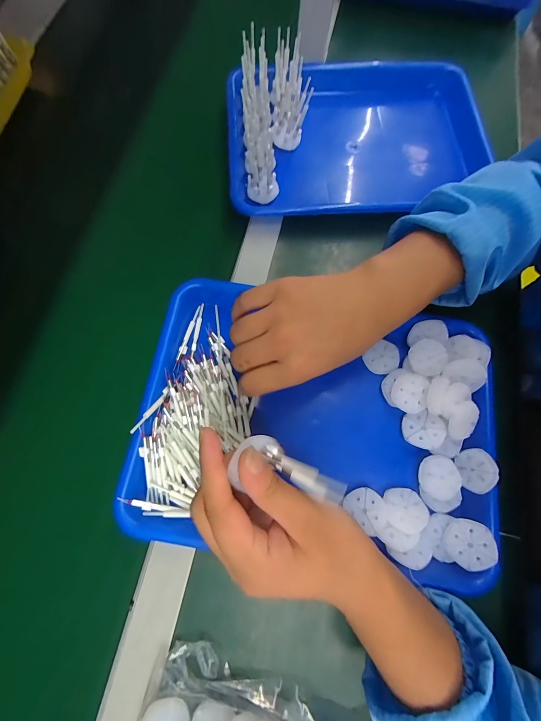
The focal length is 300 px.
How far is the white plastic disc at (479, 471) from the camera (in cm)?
27.7
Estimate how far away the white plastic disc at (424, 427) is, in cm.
29.1
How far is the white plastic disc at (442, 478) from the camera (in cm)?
28.1
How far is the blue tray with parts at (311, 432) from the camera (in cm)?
29.6
